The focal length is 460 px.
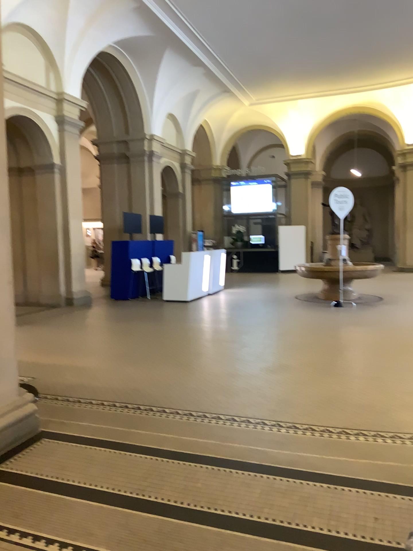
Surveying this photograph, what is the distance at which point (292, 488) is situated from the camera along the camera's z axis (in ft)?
8.71

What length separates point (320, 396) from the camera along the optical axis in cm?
412

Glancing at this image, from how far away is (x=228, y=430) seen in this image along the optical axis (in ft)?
11.5

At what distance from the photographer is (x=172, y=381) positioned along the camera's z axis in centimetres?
459

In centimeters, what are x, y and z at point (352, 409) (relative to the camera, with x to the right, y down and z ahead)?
(122, 116, 381)

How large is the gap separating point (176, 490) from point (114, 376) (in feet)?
7.12

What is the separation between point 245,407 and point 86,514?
1807 millimetres

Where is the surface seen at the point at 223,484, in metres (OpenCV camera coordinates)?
(0.11, 1.27, 2.72)

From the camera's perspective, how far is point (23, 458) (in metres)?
3.08

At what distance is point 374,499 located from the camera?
2506 mm

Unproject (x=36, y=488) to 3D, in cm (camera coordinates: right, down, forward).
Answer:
(-100, 129, 271)

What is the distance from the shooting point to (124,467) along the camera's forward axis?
294 centimetres

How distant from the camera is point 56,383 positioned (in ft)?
14.7

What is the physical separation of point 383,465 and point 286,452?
61cm

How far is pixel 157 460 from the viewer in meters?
3.03
